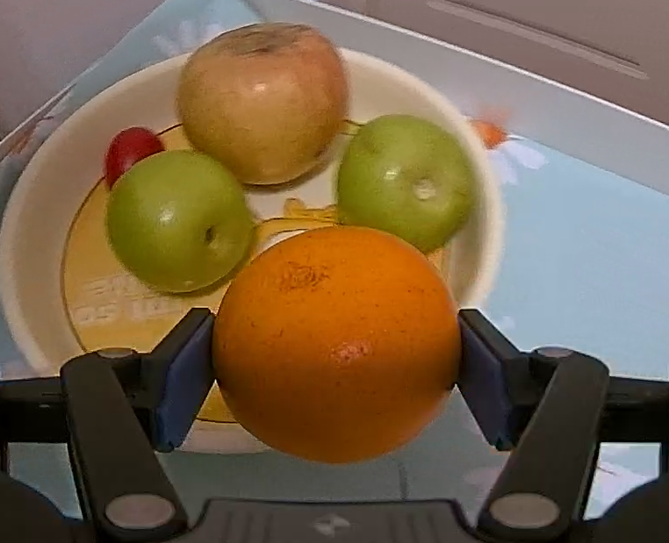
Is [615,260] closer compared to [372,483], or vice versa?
[372,483]

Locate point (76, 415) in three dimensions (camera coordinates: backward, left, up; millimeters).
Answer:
(-79, 33, -20)

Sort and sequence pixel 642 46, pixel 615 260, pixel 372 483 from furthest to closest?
pixel 642 46
pixel 615 260
pixel 372 483

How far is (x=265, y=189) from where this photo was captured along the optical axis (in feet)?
0.949

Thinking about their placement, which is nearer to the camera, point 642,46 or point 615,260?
point 615,260

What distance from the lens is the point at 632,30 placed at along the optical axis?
1.089 metres

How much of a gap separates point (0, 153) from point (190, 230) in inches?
4.60

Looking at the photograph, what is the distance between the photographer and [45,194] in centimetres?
26.8

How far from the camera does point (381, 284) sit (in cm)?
12.5

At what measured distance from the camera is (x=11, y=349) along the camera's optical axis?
0.255m

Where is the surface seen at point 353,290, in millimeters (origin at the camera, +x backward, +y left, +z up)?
(-123, -4, -4)

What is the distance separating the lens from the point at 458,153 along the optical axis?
24.0 cm

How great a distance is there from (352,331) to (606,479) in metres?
0.147

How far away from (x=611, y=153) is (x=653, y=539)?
0.258 metres

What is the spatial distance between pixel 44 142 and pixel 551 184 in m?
0.234

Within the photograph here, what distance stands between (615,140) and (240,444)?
20.7cm

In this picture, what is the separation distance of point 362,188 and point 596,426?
169mm

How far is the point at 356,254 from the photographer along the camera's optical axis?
0.130 meters

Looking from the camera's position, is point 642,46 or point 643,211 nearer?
point 643,211

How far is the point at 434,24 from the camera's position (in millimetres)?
1350

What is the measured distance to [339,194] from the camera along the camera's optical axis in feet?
0.814

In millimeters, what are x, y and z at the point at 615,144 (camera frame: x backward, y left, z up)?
(-275, -128, 55)

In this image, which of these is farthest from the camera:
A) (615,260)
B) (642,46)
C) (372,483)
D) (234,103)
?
(642,46)
